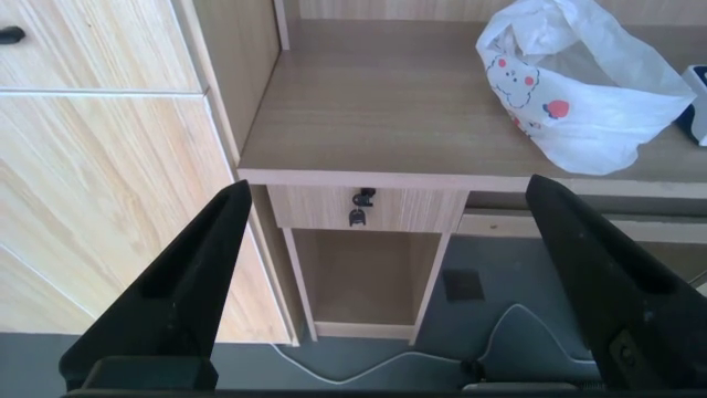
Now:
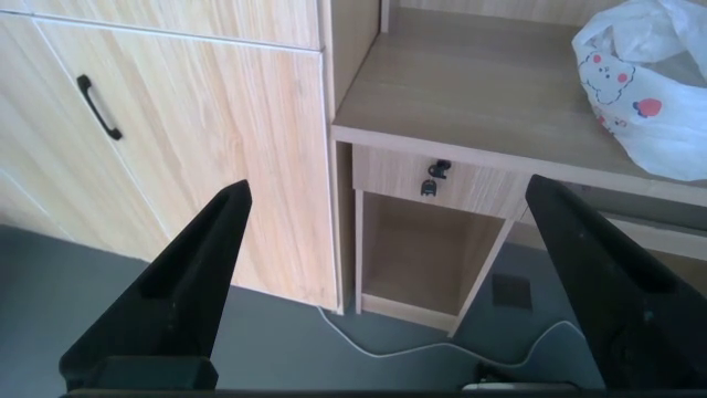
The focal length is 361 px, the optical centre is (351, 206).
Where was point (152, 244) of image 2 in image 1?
[66, 317]
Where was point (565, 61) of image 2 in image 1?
[473, 60]
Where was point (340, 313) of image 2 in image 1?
[296, 344]
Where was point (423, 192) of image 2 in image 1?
[353, 222]
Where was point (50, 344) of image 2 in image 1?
out of view
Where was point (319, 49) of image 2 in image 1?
[202, 91]
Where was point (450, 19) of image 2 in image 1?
[354, 27]
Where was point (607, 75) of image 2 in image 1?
[514, 79]
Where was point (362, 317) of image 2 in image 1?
[320, 344]
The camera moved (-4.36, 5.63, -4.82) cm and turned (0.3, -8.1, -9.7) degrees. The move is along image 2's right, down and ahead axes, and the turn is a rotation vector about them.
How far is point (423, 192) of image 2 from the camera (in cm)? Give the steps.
Same point in image 1: (353, 222)
Lens distortion: small
Corrected for the turn = (353, 222) rotated by (-0.3, 8.1, 9.7) degrees = (401, 229)
Shift in y = 229 - 192 = 37 px
Pixels from centre = 229 - 206 = 23 px
Depth = (focal length * move down - pixels from centre * move ahead) / shift = (361 * 5.63 - 23 * (-4.82)) / 37 = (2032.43 - (-110.86)) / 37 = 2143.29 / 37 = 57.9 cm
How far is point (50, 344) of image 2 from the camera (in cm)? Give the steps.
Same point in image 1: out of view, so can't triangulate
Depth ~ 104.7 cm
